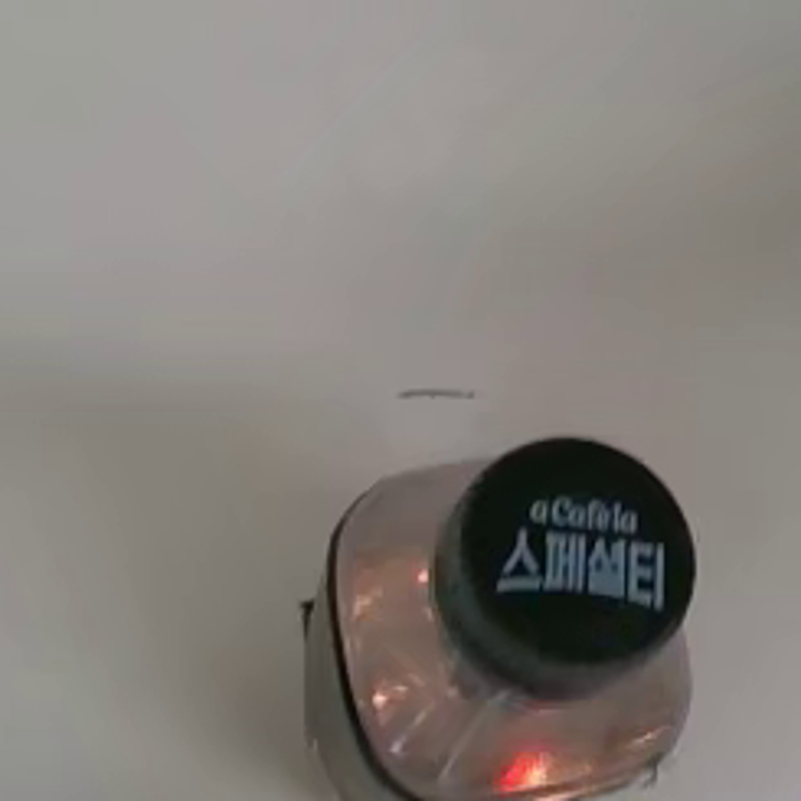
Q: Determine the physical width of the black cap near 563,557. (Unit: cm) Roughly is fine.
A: 4
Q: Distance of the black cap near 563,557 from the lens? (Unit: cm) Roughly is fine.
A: 20
